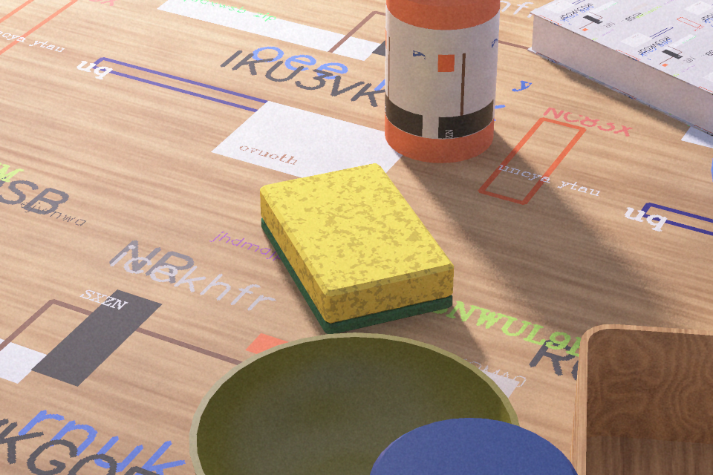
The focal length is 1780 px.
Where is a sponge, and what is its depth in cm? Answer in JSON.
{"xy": [356, 248], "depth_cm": 84.1}
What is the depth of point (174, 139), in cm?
97.0
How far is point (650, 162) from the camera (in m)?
0.95
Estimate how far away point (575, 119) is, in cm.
98.8
